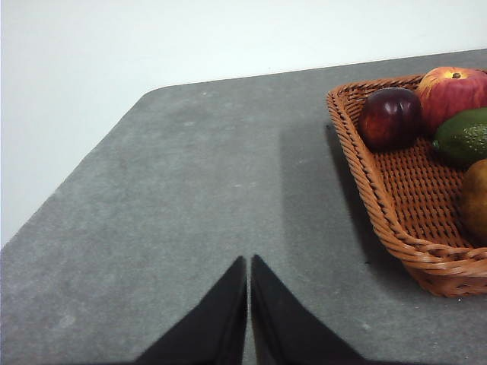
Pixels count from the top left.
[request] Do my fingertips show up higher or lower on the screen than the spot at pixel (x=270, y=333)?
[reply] In the camera image, the fingertips appear higher than the spot at pixel (x=270, y=333).
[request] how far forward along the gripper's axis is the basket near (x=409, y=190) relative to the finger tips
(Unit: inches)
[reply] I'd say 7.2 in.
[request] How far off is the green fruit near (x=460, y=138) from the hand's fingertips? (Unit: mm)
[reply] It's 267 mm.
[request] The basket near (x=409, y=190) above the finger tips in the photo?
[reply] Yes.
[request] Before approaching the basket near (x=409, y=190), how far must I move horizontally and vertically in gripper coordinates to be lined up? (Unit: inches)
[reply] The gripper should go 5.6 in right and 1.7 in down.
